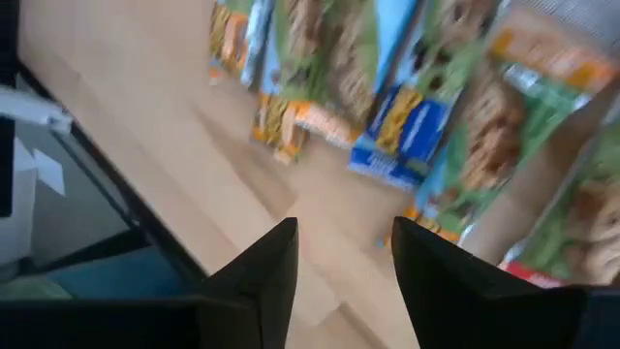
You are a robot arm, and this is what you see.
Is the spot at (491, 257) nearer the camera than the spot at (516, 137) is? (Y/N)
Answer: N
Quick one: depth of the spot at (457, 102)? A rough figure will do.
Answer: From where the picture was taken, the spot at (457, 102) is about 5 in away.
What's the camera's distance to the spot at (24, 74)? A rough figure will do.
Answer: From where the picture was taken, the spot at (24, 74) is about 15 in away.
Estimate the distance between the camera and the spot at (559, 102). A rough figure will do.
Answer: In camera coordinates, the spot at (559, 102) has a depth of 5 in.
How far back from the lens is the spot at (322, 324)? A rough figure will do.
Answer: From where the picture was taken, the spot at (322, 324) is about 9 in away.
